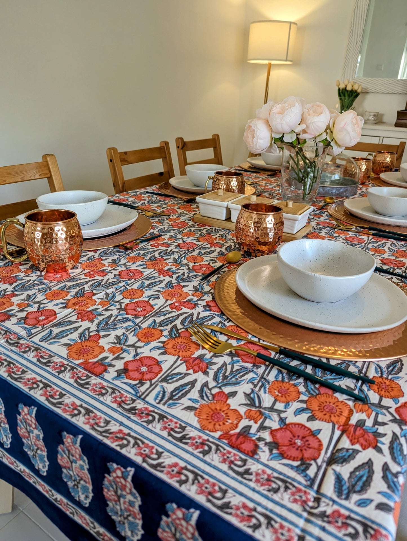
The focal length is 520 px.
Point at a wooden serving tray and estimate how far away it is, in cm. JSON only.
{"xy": [232, 227], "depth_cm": 114.7}
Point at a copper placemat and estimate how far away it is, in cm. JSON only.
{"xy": [305, 335], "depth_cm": 72.0}
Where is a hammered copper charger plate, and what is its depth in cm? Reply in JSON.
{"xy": [95, 242], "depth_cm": 102.0}
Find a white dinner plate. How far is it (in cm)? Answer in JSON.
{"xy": [106, 222], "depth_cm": 108.9}
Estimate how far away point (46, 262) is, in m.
0.872
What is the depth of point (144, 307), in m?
0.795
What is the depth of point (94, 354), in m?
0.690
